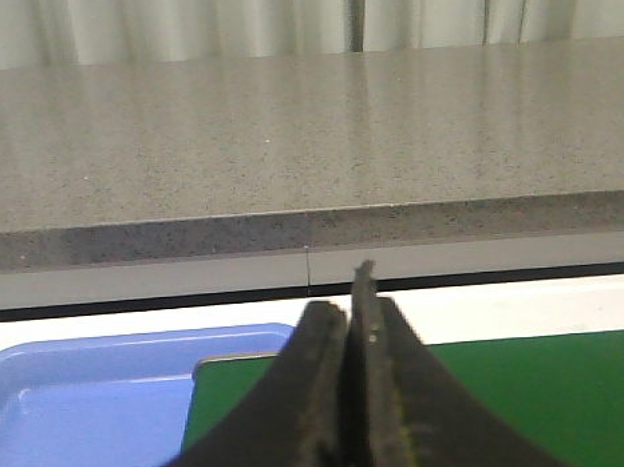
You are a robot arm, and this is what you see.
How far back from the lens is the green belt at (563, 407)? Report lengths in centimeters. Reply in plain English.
That's 39.8 cm.
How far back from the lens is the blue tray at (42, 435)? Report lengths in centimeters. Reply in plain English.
That's 50.8 cm.
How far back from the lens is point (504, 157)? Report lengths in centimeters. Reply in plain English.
That's 69.6 cm.
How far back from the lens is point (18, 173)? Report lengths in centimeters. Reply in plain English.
That's 72.1 cm.
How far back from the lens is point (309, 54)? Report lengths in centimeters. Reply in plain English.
That's 120.0 cm.
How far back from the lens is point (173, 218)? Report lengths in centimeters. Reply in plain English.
That's 60.1 cm.
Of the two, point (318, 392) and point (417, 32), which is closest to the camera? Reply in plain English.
Pretty sure it's point (318, 392).
